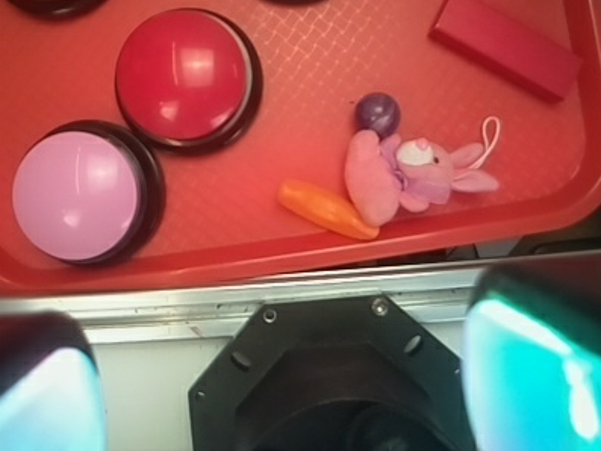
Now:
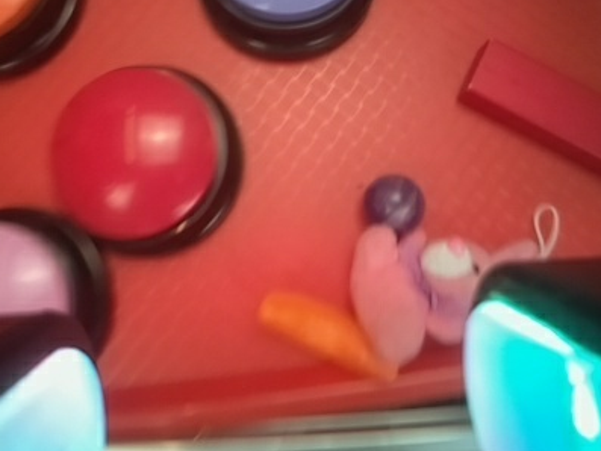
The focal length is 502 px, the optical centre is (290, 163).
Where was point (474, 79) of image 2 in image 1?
[440, 20]
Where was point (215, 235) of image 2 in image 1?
[242, 140]
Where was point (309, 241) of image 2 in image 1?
[313, 144]
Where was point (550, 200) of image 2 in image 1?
[495, 113]
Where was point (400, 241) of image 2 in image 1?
[381, 141]
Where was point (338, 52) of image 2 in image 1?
out of view
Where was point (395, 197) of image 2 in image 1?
[378, 109]
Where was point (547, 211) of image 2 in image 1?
[492, 121]
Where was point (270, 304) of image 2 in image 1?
[285, 190]
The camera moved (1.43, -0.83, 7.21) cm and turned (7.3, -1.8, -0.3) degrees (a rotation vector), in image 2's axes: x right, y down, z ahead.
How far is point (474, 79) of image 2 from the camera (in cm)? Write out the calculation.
Match in image 1: (440, 20)
Lens distortion: small
Without the rotation = (440, 20) rotated by (-7.3, 1.8, 0.3) degrees = (454, 87)
Parallax in x = 454 - 474 = -20 px
Pixels from centre = 454 - 290 = 164 px
Depth = (focal length * move right - pixels from centre * move ahead) / parallax = (502 * 1.43 - 164 * 7.21) / (-20) = (717.86 - 1182.44) / (-20) = -464.58 / (-20) = 23.2 cm
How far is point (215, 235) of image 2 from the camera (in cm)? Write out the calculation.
Match in image 1: (242, 140)
Lens distortion: small
Without the rotation = (242, 140) rotated by (-7.3, 1.8, 0.3) degrees = (258, 204)
Parallax in x = 258 - 215 = 43 px
Pixels from centre = 258 - 290 = -32 px
Depth = (focal length * move right - pixels from centre * move ahead) / parallax = (502 * 1.43 - (-32) * 7.21) / 43 = (717.86 - (-230.72)) / 43 = 948.58 / 43 = 22.1 cm
